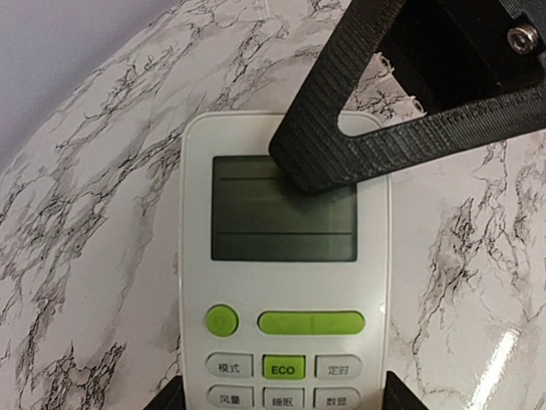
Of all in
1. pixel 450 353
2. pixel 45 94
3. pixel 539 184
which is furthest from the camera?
pixel 45 94

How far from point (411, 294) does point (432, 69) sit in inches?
6.91

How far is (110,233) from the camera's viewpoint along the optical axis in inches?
11.25

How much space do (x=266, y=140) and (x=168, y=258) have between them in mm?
209

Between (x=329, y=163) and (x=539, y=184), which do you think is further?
(x=539, y=184)

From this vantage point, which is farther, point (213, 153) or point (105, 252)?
point (105, 252)

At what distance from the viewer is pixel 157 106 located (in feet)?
1.157

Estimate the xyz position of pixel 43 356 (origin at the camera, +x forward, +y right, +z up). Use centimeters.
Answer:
(23.9, -21.0, -13.5)

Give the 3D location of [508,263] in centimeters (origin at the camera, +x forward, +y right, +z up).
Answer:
(21.9, 18.5, -4.5)

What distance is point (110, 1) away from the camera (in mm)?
401

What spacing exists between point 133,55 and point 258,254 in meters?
0.441

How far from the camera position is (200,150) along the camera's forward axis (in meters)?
0.085

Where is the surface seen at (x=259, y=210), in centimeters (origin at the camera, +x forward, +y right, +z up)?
(8.2, -0.3, -0.1)

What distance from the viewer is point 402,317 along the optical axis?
21.8 cm

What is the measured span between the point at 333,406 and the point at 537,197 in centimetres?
28.0

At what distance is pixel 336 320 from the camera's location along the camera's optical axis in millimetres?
78

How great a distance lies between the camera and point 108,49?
17.15 inches

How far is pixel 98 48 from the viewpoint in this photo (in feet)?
1.402

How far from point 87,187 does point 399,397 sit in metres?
0.339

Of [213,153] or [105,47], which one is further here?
[105,47]

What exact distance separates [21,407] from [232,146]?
0.331 m

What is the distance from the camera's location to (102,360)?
23.3 centimetres

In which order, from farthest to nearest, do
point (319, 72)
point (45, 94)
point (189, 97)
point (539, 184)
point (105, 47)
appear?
point (105, 47), point (45, 94), point (189, 97), point (539, 184), point (319, 72)
